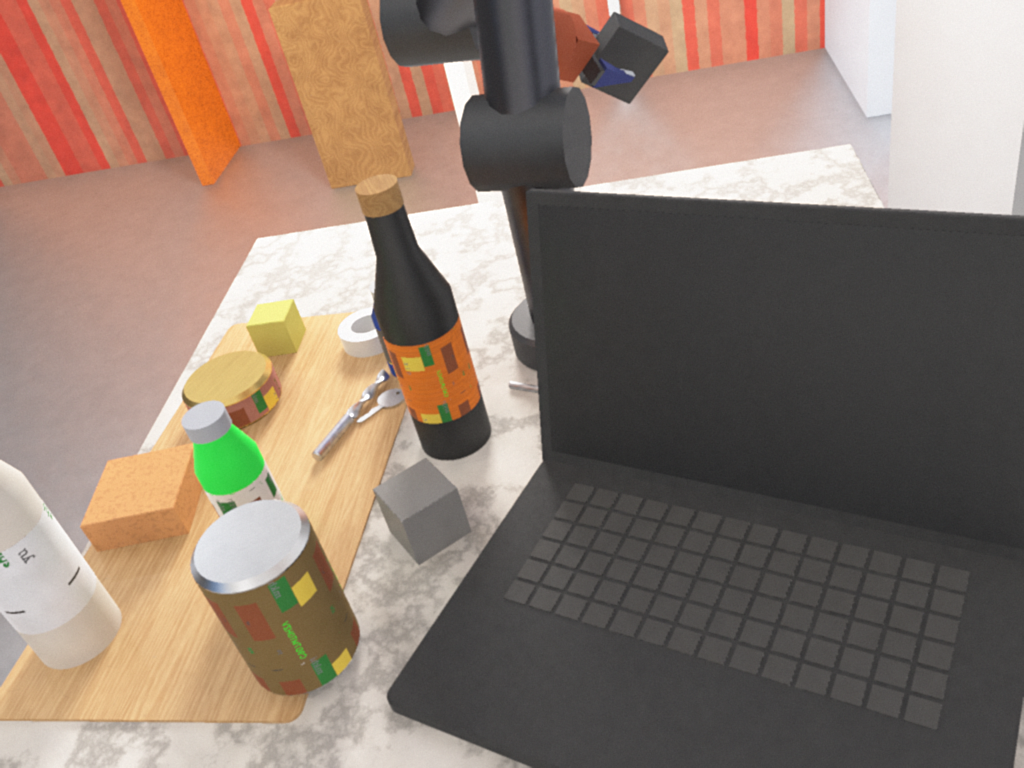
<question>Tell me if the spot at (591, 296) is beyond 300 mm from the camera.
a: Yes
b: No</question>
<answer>a</answer>
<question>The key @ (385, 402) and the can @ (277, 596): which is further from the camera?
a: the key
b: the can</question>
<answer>a</answer>
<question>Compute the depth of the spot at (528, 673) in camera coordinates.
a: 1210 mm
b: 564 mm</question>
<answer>b</answer>
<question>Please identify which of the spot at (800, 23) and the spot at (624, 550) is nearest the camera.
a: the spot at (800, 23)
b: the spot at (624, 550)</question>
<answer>b</answer>
